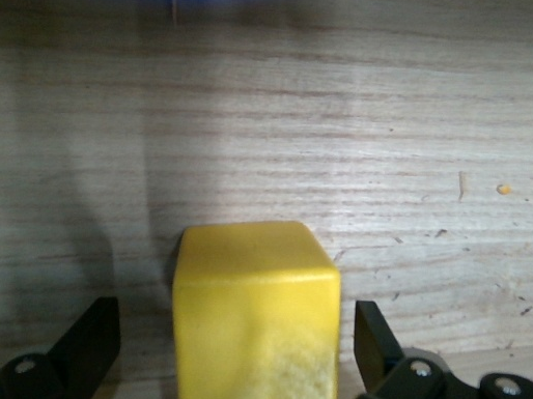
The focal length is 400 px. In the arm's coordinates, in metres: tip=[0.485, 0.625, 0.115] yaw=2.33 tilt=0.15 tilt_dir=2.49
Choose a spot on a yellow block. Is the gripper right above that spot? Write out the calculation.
Yellow block: pixel (255, 312)
Where the gripper would land: (240, 310)
Error right in the picture ≈ 0.001 m
Error up in the picture ≈ 0.020 m
Picture right, in the arm's axes = (cos(yaw), sin(yaw)) = (cos(2.33), sin(2.33)) = (-0.688, 0.725)
Picture up, in the arm's axes = (-sin(yaw), cos(yaw)) = (-0.725, -0.688)
Move = error right × picture right + error up × picture up = 0.001 × (-0.688, 0.725) + 0.020 × (-0.725, -0.688) = (-0.015, -0.013) m
Target = tip + move = (0.485, 0.625) + (-0.015, -0.013) = (0.470, 0.612) m
Length of the move = √((-0.015)² + (-0.013)²) = 0.01985 m
Lined up (within 0.02 m)? 0.01985 < 0.02, so yes
